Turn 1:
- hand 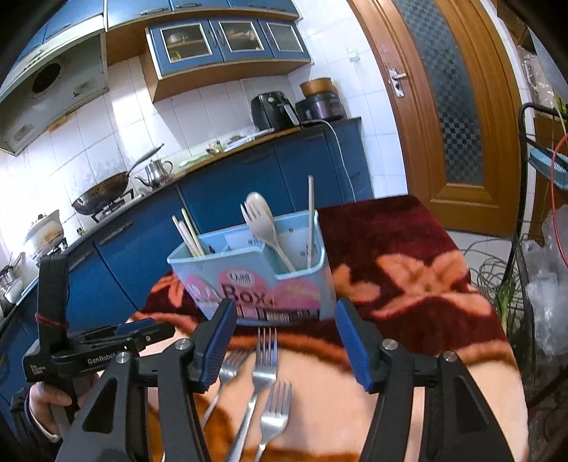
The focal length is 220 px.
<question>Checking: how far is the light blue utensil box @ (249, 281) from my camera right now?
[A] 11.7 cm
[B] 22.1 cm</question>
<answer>B</answer>
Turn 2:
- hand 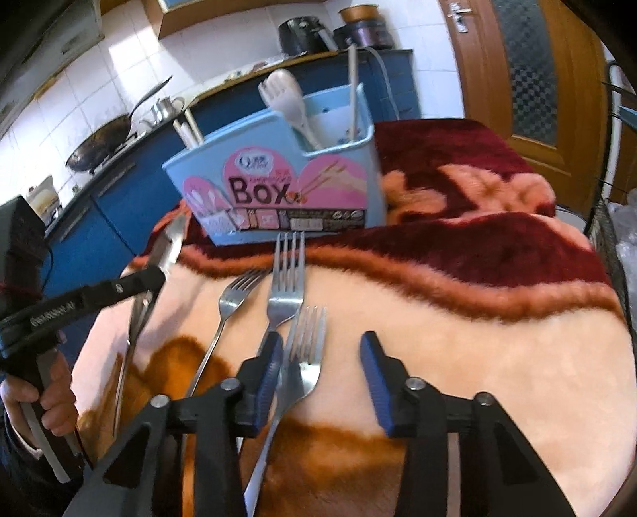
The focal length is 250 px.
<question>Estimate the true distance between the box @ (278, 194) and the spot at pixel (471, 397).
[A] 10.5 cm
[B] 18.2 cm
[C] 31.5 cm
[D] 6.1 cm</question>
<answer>B</answer>
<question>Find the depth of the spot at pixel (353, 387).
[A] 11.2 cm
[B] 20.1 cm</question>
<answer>A</answer>
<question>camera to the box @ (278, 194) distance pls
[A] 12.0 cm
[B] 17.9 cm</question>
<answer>B</answer>
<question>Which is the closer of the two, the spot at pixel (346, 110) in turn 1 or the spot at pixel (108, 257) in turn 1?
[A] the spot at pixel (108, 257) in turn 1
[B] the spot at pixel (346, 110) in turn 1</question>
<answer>A</answer>
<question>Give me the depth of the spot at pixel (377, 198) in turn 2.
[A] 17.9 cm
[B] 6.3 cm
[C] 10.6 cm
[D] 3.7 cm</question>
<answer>A</answer>
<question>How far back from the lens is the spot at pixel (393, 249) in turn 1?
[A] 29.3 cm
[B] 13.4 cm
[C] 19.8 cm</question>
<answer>A</answer>
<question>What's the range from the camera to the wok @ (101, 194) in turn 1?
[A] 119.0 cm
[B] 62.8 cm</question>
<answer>B</answer>
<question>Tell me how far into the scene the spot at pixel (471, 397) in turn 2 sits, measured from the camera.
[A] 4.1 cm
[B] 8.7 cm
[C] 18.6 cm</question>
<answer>B</answer>
